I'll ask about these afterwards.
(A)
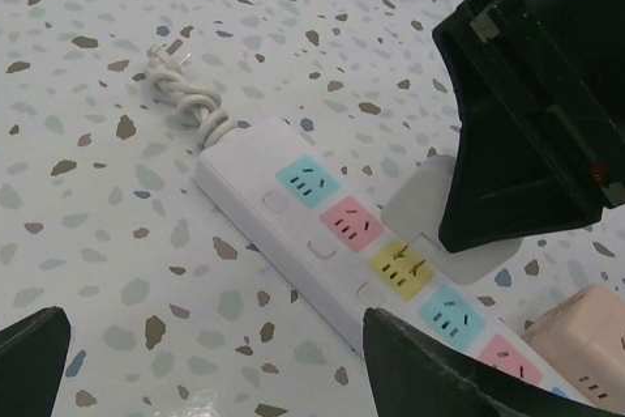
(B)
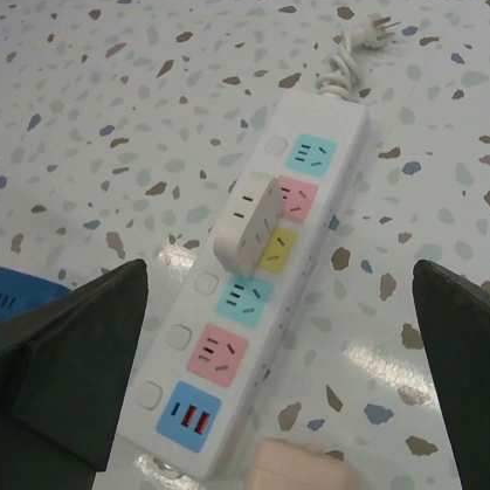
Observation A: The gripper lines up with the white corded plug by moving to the left.
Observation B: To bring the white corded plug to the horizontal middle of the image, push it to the left.
